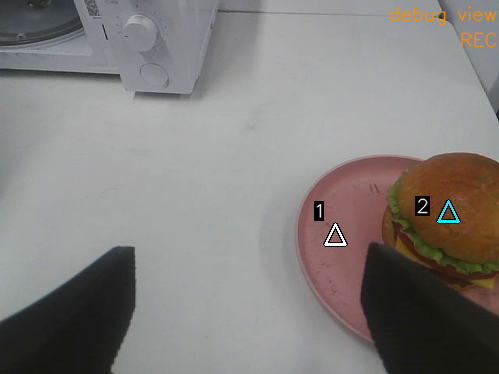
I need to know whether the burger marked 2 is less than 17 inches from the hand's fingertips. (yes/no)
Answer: Yes
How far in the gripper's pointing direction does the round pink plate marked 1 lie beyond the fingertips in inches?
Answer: Approx. 9 inches
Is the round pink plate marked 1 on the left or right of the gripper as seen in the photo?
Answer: Right
